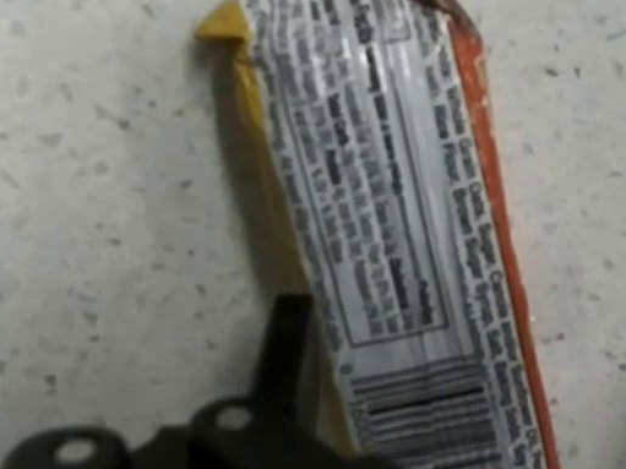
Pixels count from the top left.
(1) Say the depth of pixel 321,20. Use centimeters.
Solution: It's about 14.7 centimeters away.
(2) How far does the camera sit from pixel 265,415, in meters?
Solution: 0.115 meters, roughly.
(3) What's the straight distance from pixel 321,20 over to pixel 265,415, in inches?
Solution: I get 2.6 inches.
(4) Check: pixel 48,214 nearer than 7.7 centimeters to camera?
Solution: no
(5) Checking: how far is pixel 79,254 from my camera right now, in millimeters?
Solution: 179 millimeters, roughly.
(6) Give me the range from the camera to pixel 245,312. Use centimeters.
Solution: It's about 18.3 centimeters away.
